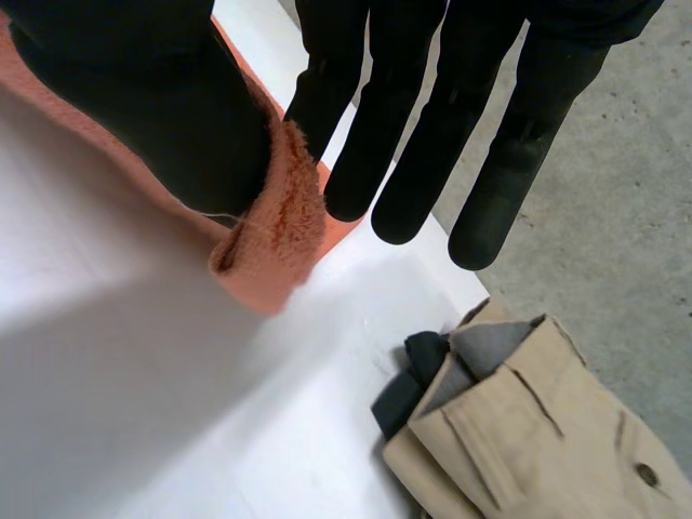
Which one's further back, the surface at x=266, y=366 or the surface at x=668, y=261? -> I think the surface at x=668, y=261.
Which is closer to where the photo was taken from, the surface at x=562, y=406 or the surface at x=295, y=63? -> The surface at x=562, y=406 sits closer.
Guess how far the surface at x=291, y=488 is from the lens. -> Approximately 213 millimeters.
